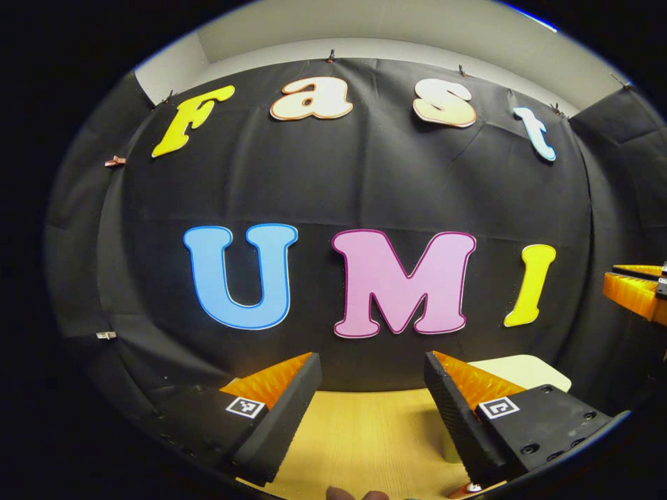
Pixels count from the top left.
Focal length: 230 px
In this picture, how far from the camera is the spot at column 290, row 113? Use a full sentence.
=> The camera is separated from the spot at column 290, row 113 by 488mm.
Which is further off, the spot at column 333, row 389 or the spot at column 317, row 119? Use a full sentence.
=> Between the spot at column 333, row 389 and the spot at column 317, row 119, the object deeper in the scene is the spot at column 333, row 389.
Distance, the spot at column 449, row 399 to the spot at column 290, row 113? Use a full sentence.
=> The spot at column 449, row 399 and the spot at column 290, row 113 are 671mm apart.
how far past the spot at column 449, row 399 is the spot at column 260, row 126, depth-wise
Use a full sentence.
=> Subtracting the depth of the spot at column 449, row 399 from that of the spot at column 260, row 126 gives 428mm.
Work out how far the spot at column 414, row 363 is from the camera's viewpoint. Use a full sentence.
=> From the lens, the spot at column 414, row 363 is about 531mm away.
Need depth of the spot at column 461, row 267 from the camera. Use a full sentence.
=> The spot at column 461, row 267 is at a depth of 471mm.
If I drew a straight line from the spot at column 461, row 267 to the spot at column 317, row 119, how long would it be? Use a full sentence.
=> The spot at column 461, row 267 and the spot at column 317, row 119 are 562mm apart.
